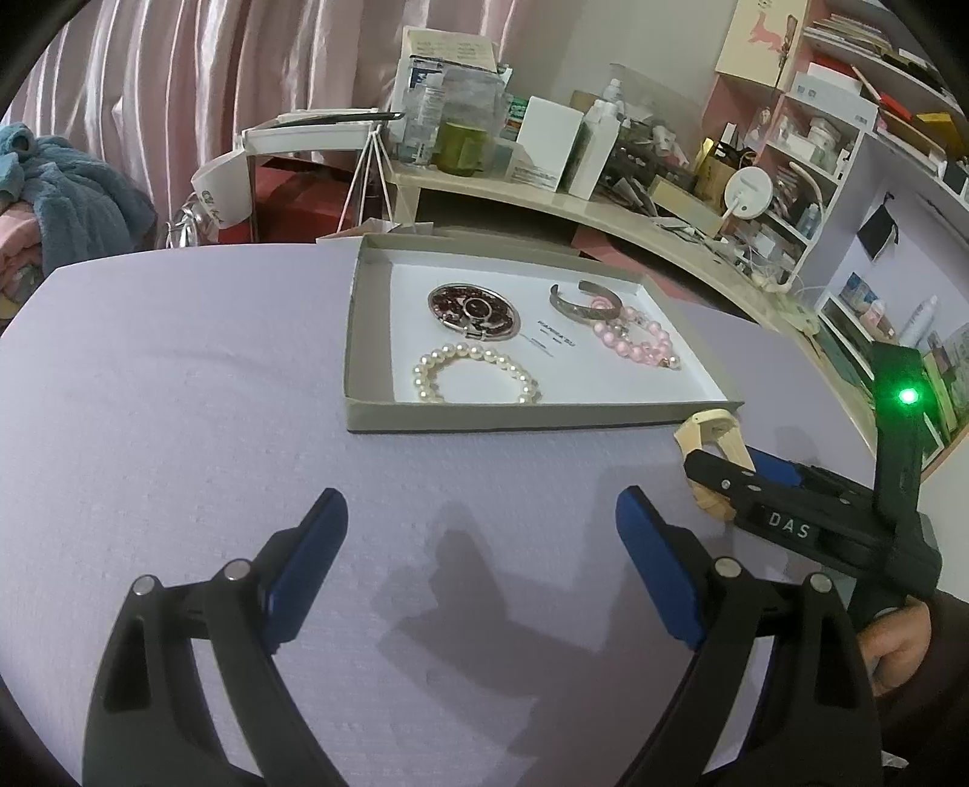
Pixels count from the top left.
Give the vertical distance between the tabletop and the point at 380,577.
0.0 cm.
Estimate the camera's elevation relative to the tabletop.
16.2 cm.
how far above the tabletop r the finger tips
4.6 cm.
